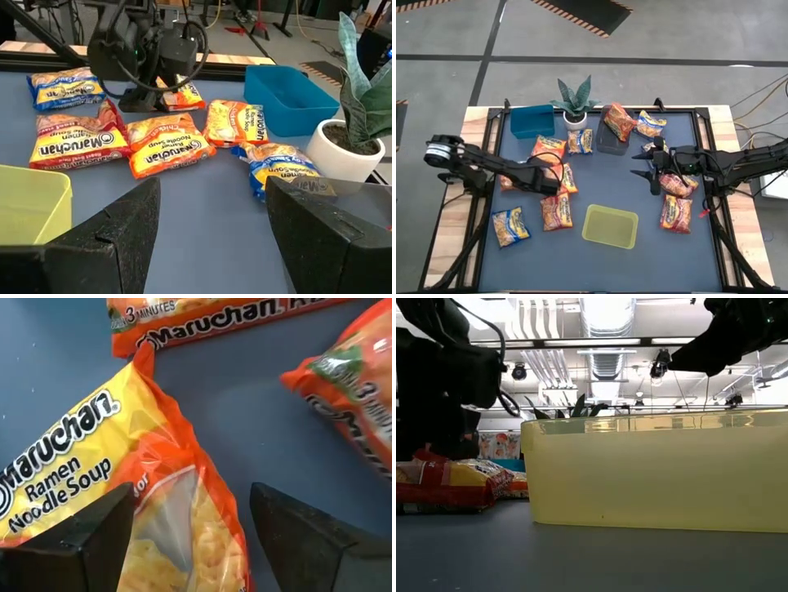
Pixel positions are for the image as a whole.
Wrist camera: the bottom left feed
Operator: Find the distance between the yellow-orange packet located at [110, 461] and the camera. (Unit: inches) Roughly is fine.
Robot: 4 inches
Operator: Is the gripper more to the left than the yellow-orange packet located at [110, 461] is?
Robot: Nope
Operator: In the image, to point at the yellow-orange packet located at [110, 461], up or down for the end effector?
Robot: Up
